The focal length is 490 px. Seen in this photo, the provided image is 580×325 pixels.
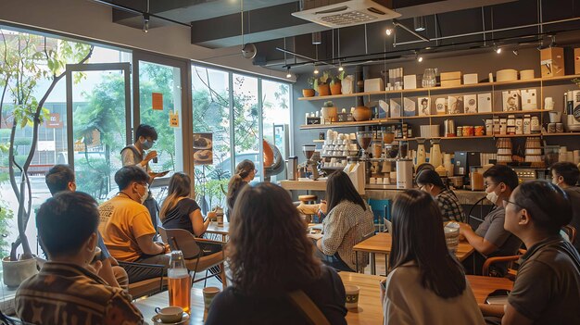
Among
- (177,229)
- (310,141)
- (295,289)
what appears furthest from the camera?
(310,141)

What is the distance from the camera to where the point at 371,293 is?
8.23 feet

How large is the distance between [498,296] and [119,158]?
4872 mm

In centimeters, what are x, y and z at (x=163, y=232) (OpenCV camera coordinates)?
(-108, 60, 416)

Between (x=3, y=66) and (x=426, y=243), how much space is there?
4950 millimetres

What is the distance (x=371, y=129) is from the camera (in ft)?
25.4

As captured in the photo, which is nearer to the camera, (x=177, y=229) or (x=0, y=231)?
(x=177, y=229)

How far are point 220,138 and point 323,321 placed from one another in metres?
6.92

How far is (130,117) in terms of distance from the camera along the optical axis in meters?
6.11

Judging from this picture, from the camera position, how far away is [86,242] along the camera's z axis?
1.72 m

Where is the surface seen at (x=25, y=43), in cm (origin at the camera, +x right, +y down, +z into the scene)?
(-289, -129, 532)

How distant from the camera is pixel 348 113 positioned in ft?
29.0

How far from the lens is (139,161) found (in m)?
5.62

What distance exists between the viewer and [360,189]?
6.11 metres

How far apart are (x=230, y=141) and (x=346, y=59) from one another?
2.56m

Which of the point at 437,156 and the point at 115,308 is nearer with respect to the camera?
the point at 115,308

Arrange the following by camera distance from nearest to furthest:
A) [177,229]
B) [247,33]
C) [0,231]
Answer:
[177,229], [0,231], [247,33]

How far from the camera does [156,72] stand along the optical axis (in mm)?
6617

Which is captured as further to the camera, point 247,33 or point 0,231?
point 247,33

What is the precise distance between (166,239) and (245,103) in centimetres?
496

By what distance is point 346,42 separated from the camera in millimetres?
9320

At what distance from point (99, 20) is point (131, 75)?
0.76m

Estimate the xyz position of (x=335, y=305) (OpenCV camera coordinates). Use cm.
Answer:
(15, 46, 156)
